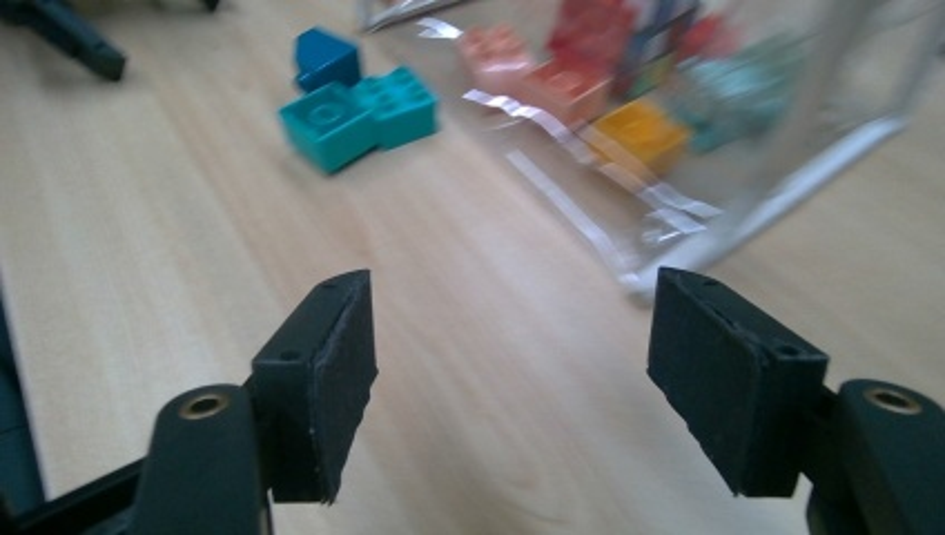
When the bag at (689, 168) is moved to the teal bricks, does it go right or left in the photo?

left

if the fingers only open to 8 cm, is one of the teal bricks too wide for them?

nope

